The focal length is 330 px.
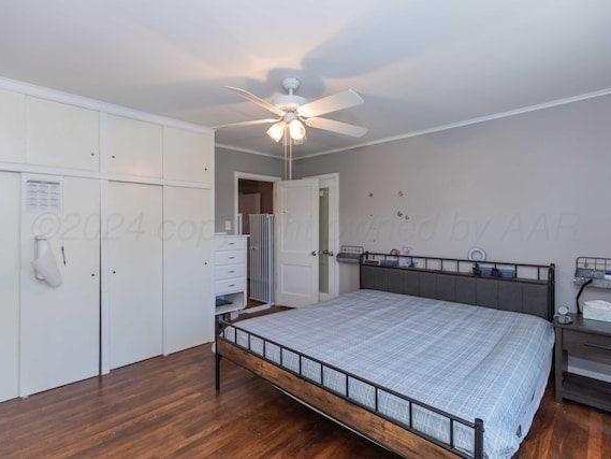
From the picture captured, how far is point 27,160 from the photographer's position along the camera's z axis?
2.67m

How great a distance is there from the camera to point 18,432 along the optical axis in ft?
7.31

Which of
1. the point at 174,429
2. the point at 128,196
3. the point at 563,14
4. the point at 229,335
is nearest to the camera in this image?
the point at 563,14

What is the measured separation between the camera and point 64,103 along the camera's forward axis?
9.30ft

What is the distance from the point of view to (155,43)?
203 cm

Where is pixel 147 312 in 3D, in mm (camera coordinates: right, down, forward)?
(-1654, 866, 3405)

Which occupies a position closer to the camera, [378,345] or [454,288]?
[378,345]

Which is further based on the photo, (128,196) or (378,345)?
(128,196)

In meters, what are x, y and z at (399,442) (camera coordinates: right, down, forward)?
(0.45, 1.01, 1.55)

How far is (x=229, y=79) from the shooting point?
2.51 m

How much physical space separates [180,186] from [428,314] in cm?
290

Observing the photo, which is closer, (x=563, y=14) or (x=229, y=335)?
(x=563, y=14)

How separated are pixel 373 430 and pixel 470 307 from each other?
2.03 meters

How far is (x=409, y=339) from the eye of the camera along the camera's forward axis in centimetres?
239

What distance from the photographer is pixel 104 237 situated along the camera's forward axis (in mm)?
3100

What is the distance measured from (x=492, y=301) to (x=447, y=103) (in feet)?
6.53

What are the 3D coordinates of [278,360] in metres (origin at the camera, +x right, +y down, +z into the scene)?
(-0.19, 0.92, 2.28)

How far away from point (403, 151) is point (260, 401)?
3.22 meters

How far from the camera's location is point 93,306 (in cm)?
305

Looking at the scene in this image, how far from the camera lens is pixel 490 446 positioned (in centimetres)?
139

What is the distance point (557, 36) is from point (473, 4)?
71 cm

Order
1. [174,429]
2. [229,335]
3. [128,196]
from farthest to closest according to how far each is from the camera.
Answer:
[128,196] > [229,335] > [174,429]

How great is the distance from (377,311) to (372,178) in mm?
1981
